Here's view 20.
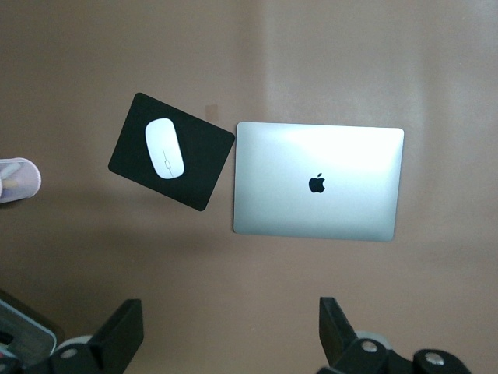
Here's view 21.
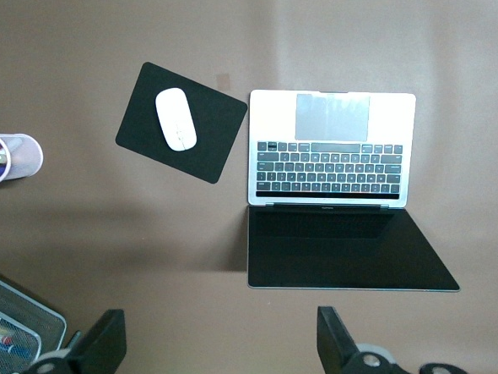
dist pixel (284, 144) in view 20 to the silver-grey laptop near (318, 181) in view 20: 9.5cm
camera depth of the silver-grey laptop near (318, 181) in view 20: 55.8cm
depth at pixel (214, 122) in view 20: 56.2cm
